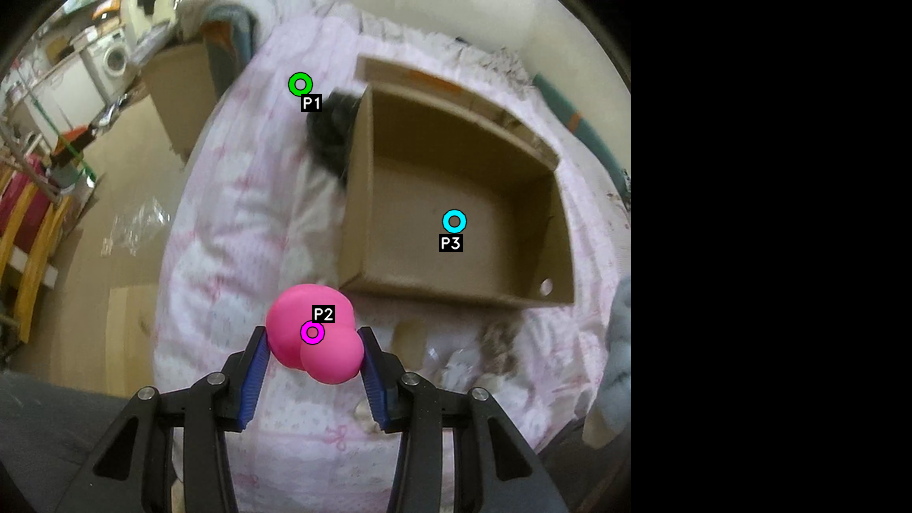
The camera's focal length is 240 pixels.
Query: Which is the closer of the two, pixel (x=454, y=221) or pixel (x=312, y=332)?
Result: Pixel (x=312, y=332) is closer to the camera.
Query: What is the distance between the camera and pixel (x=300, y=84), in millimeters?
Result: Looks like 355 mm.
